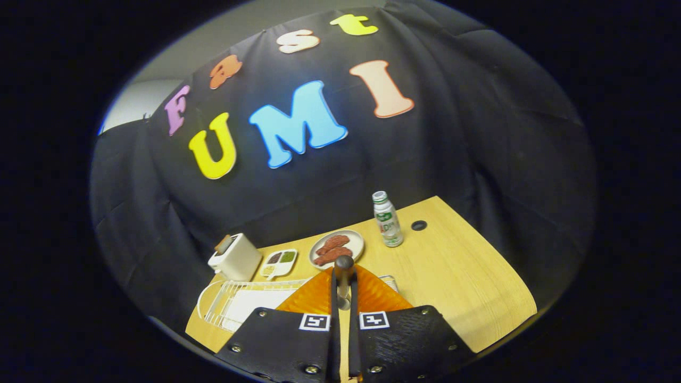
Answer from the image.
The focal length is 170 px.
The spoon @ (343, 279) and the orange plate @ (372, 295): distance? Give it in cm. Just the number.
2.8
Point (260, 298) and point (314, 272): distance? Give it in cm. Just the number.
22.1
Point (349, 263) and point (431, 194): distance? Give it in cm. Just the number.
70.5
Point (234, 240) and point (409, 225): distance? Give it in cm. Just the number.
68.2
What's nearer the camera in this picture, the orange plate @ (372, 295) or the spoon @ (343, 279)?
orange plate
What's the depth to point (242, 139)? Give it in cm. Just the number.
61.4
